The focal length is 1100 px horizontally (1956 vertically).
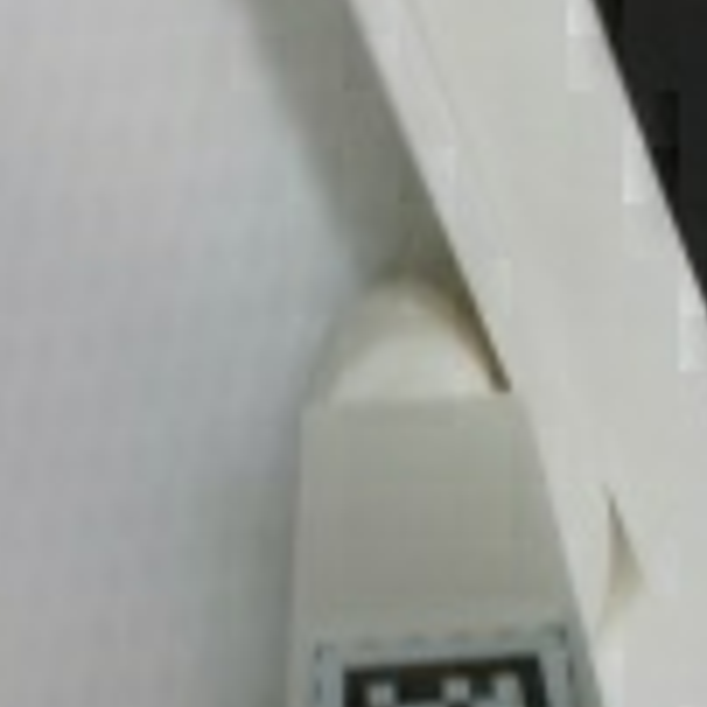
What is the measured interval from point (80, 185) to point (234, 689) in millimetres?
55

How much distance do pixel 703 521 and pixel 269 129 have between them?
7.8cm

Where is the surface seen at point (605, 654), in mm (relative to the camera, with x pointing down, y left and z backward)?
(26, -39, -168)

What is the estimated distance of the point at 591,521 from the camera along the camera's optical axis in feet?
0.541

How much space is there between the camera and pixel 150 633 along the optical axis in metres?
0.195

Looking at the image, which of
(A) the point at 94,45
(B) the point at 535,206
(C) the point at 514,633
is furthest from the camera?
(A) the point at 94,45

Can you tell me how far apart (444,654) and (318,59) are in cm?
9.7

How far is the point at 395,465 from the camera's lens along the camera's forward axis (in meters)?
0.115

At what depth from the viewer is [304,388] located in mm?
189

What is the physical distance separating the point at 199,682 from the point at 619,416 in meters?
0.080

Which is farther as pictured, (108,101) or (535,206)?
(108,101)

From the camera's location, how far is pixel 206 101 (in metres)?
0.184

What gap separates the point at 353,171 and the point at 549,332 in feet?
0.131

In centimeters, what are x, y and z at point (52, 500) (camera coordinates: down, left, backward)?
(1.4, 5.2, -19.2)

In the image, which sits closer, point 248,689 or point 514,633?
point 514,633

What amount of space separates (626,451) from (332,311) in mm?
52

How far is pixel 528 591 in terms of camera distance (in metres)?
0.101

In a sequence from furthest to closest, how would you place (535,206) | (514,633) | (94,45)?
(94,45) → (535,206) → (514,633)

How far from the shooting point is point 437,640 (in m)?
0.098

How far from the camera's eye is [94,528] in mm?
193

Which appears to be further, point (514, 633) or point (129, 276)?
point (129, 276)

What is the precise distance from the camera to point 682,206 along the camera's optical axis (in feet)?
0.616

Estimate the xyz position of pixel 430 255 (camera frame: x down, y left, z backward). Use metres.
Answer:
(-0.009, -0.013, -0.187)
